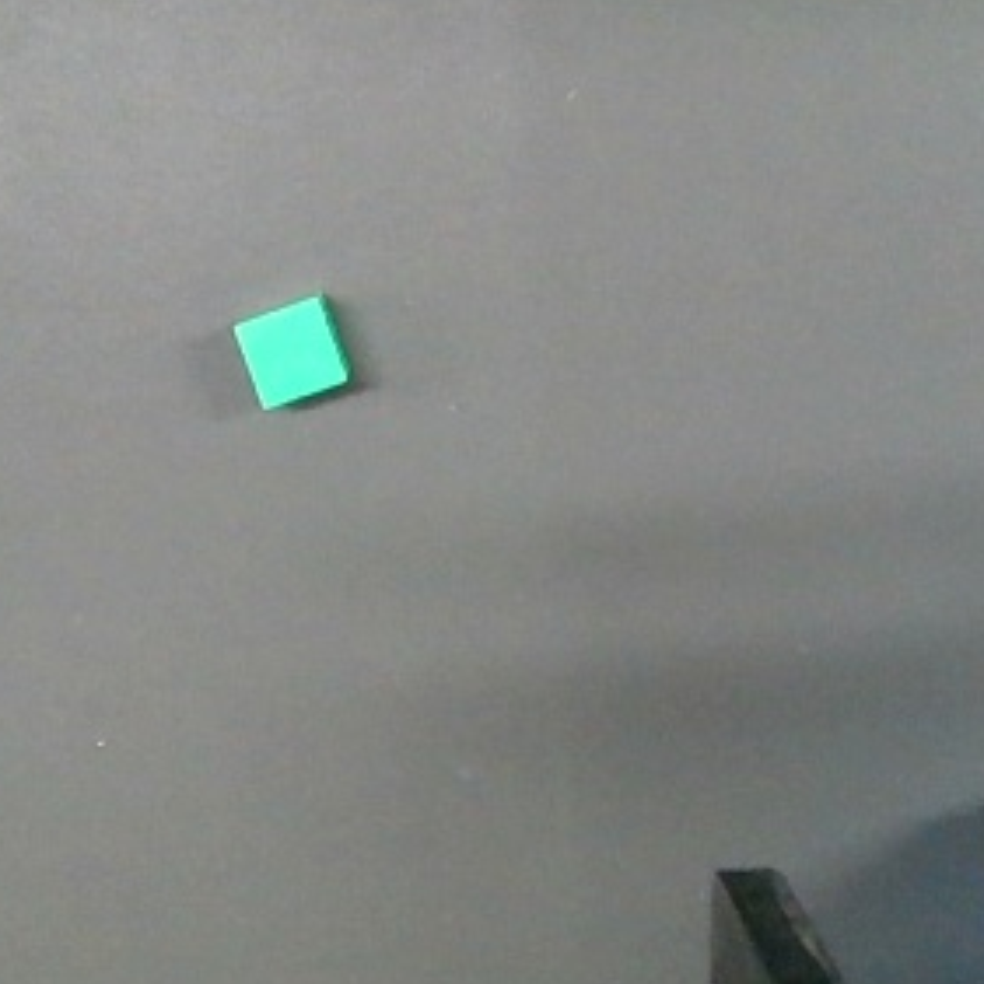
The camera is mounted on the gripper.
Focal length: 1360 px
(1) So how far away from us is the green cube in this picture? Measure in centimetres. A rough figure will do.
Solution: The camera is separated from the green cube by 53 cm.
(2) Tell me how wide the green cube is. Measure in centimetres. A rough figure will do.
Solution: The true width of the green cube is 4 cm.
